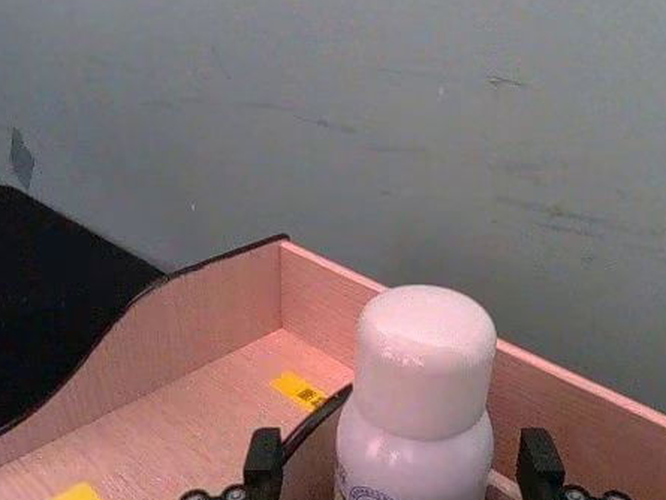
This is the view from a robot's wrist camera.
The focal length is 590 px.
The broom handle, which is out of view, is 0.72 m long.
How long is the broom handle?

The broom handle is 0.72 m long.

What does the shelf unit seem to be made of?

Light wood or wood laminate

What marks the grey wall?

Dark scuffs and scratches

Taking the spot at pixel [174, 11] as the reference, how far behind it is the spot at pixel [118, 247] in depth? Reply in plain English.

17.1 centimetres behind.

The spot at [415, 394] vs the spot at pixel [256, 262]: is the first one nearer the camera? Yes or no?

Yes

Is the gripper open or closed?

The gripper is open.

